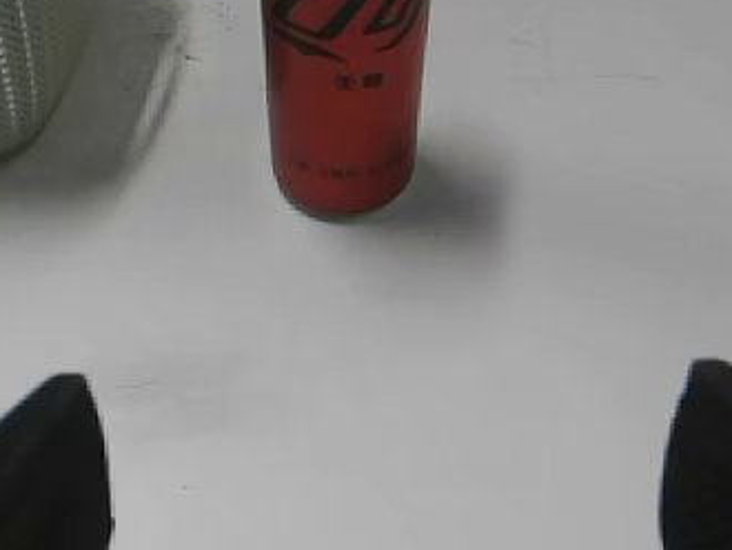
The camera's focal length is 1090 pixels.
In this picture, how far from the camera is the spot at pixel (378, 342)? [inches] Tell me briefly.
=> Relative to the camera, the spot at pixel (378, 342) sits at a depth of 14.2 inches.
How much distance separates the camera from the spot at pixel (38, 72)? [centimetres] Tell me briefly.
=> From where the picture was taken, the spot at pixel (38, 72) is about 37.4 centimetres away.
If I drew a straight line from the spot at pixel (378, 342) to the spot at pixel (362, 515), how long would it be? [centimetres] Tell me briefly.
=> Going straight from the spot at pixel (378, 342) to the spot at pixel (362, 515) covers 6.1 centimetres.
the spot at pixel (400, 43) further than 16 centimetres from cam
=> yes
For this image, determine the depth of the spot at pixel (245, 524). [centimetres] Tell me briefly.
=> Seen from the camera, the spot at pixel (245, 524) lies at a depth of 32.2 centimetres.
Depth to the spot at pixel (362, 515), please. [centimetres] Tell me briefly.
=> The spot at pixel (362, 515) is at a depth of 32.3 centimetres.
